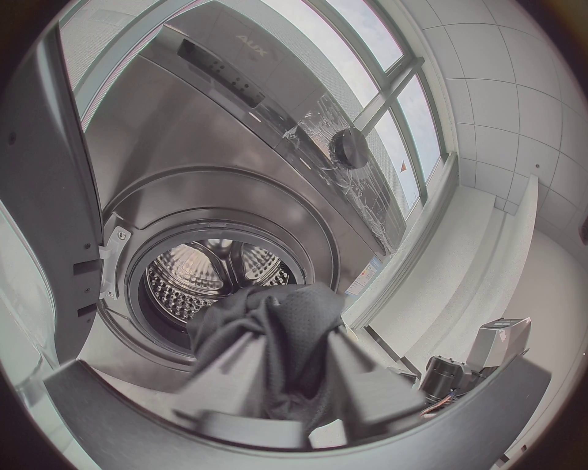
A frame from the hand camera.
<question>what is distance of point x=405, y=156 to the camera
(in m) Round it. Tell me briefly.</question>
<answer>Roughly 1.3 m.</answer>
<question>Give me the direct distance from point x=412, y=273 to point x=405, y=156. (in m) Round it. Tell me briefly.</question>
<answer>Straight line: 1.5 m.</answer>
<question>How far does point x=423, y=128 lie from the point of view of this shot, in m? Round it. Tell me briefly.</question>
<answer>Looks like 1.2 m.</answer>
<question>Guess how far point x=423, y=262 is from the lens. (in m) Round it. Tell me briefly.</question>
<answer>Estimated at 1.8 m.</answer>
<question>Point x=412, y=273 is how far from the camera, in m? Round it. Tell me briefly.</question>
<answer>Roughly 1.9 m.</answer>
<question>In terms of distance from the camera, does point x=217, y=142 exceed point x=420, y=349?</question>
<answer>No.</answer>
